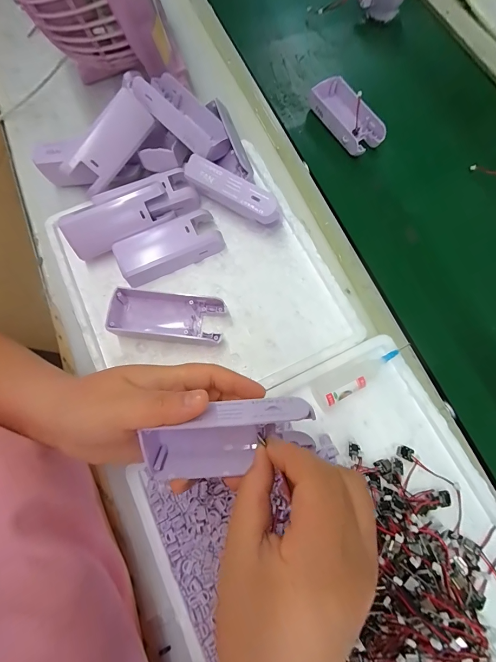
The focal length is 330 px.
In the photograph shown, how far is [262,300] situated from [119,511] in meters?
0.238

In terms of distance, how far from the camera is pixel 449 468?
0.935 ft

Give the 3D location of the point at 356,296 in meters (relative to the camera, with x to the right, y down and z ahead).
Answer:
(0.117, -0.037, 0.354)

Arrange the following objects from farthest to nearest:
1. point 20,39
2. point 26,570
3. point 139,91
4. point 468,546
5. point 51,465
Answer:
point 20,39 > point 139,91 > point 468,546 > point 51,465 > point 26,570

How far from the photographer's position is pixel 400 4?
47.3cm

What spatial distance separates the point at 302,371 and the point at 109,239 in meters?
0.235

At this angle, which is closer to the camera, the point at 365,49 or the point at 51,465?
the point at 51,465

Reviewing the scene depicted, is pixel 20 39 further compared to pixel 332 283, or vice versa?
pixel 20 39

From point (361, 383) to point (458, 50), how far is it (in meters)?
0.520

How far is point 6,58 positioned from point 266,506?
650 millimetres

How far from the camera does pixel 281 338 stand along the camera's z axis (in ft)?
1.073

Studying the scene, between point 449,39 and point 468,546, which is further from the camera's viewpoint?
point 449,39

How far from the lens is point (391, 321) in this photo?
13.72 inches

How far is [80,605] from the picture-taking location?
193 mm

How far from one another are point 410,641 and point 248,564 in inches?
6.04

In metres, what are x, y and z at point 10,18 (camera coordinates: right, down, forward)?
(-0.339, -0.446, 0.465)

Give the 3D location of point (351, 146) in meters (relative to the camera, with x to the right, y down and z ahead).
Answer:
(0.129, -0.230, 0.407)

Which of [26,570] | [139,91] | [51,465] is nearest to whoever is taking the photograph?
[26,570]

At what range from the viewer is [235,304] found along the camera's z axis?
33.9cm

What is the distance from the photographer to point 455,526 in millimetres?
273

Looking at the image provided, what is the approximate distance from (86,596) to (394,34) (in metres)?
0.740

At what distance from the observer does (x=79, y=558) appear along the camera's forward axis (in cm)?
21.5

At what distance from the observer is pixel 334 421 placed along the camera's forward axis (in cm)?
30.1
